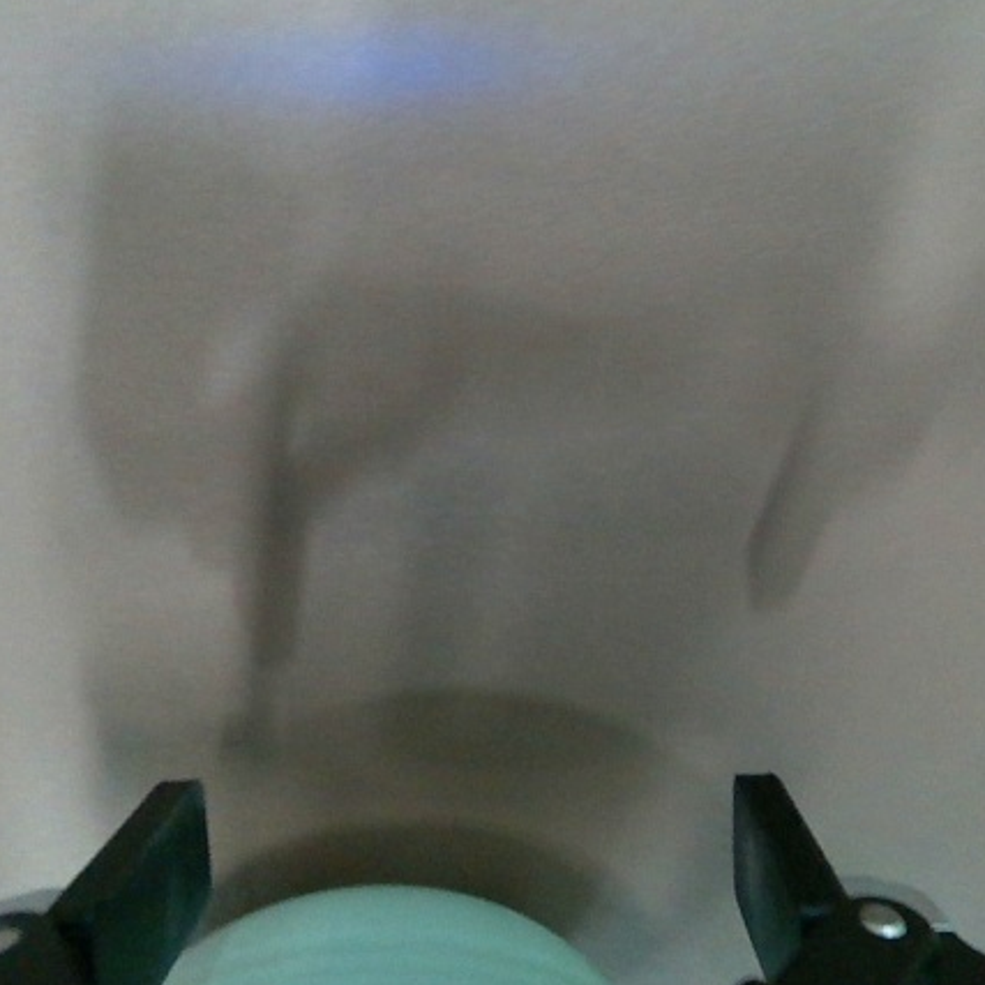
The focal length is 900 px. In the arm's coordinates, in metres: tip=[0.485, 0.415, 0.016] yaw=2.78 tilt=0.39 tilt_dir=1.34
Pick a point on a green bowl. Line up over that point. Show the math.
Green bowl: pixel (395, 946)
Where the gripper would land: (474, 724)
Gap right in the picture ~ -0.016 m
Gap up in the picture ~ -0.028 m
Picture right, in the arm's axes = (cos(yaw), sin(yaw)) = (cos(2.78), sin(2.78)) = (-0.935, 0.354)
Picture up, in the arm's axes = (-sin(yaw), cos(yaw)) = (-0.354, -0.935)
Move = gap right * picture right + gap up * picture up = -0.016 * (-0.935, 0.354) + (-0.028) * (-0.354, -0.935) = (0.025, 0.021) m
Target = tip + move = (0.485, 0.415) + (0.025, 0.021) = (0.510, 0.436) m
Length of the move = sqrt(0.025**2 + 0.021**2) = 0.033 m
Lined up to begin with (within 0.02 m)? 0.033 >= 0.02, so no
